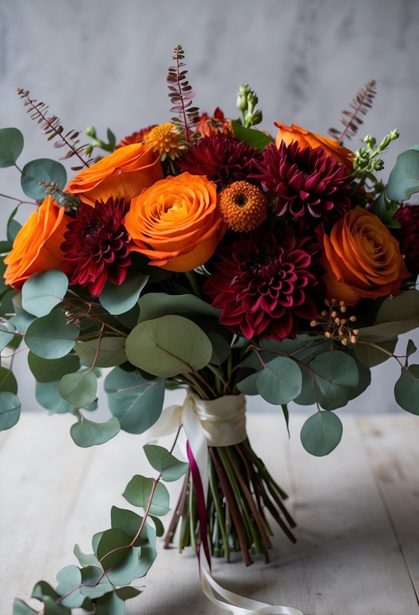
Tell me the width of the burgundy dahlia at (265, 284) in the real world.
1: 48 millimetres 2: 92 millimetres
2: 92 millimetres
Is the eucalyptus leaf at (168, 346) small enough across to fit a 100 millimetres opening?
1: Yes 2: No
1: Yes
Which object has the greater depth, the magenta ribbon at (199, 503) or the burgundy dahlia at (265, 284)?
1: the magenta ribbon 2: the burgundy dahlia
1: the magenta ribbon
